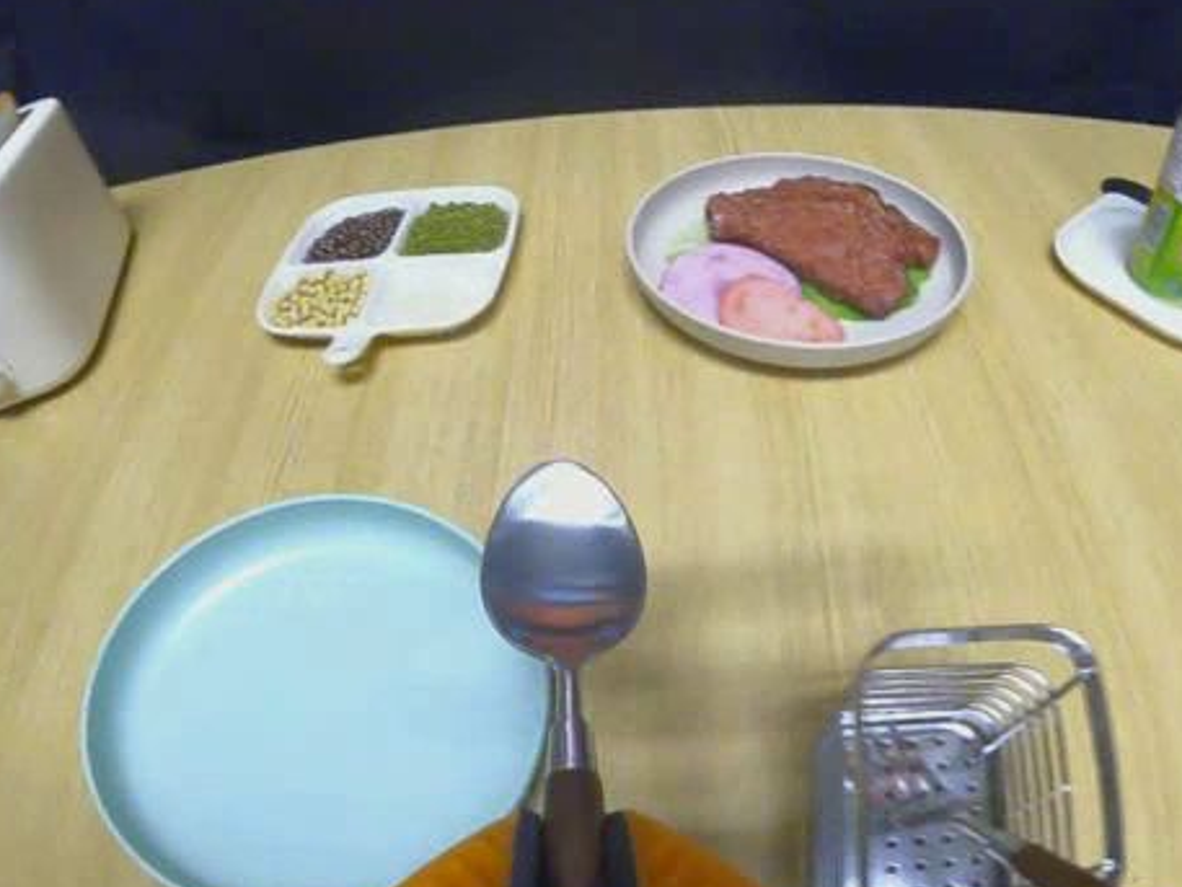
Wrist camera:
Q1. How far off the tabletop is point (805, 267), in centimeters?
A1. 2

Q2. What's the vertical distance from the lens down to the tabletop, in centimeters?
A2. 30

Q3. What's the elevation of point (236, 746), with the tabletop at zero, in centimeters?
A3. 0

